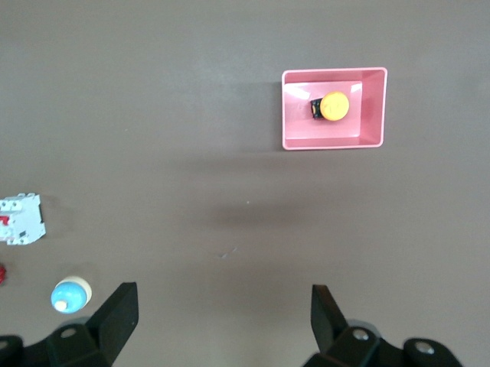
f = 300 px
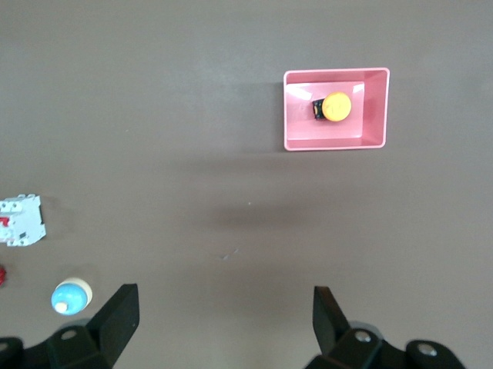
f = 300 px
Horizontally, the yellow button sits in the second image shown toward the right.
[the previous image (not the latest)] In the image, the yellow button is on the right.
